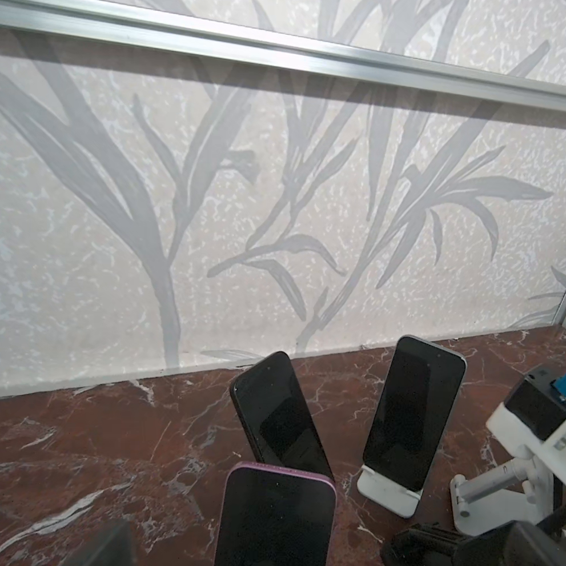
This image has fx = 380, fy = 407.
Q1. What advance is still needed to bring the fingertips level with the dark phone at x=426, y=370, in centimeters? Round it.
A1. approximately 26 centimeters

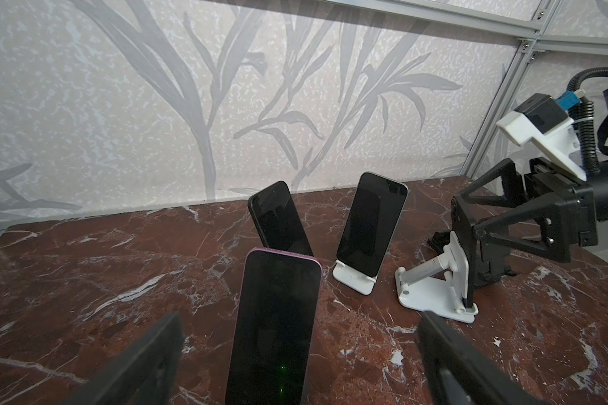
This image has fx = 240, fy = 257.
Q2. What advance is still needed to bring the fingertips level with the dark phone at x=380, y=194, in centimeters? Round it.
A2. approximately 25 centimeters

